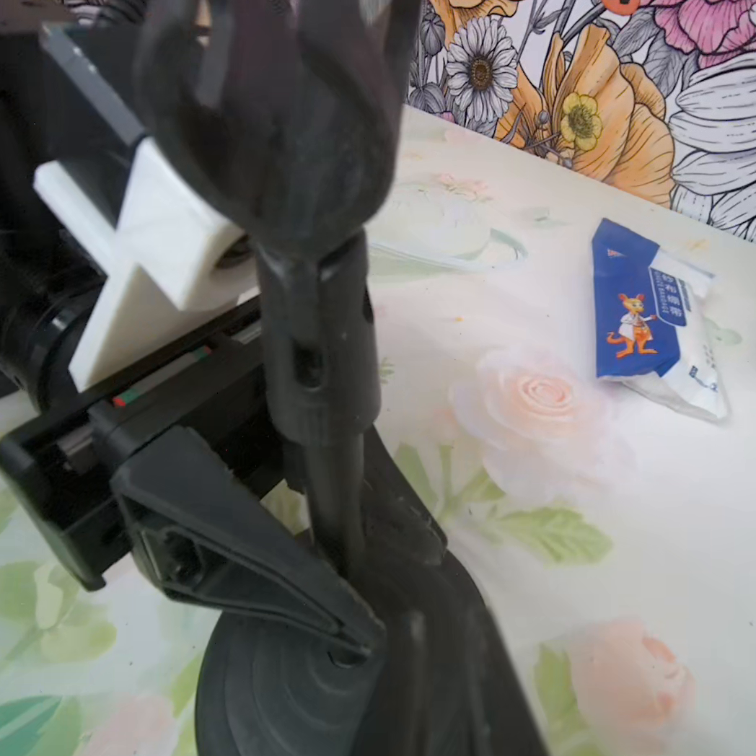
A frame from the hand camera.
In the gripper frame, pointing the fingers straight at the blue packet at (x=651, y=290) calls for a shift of 14.0 cm to the right and 2.4 cm down.
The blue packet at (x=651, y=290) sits 29.2 cm from the gripper's fingertips.
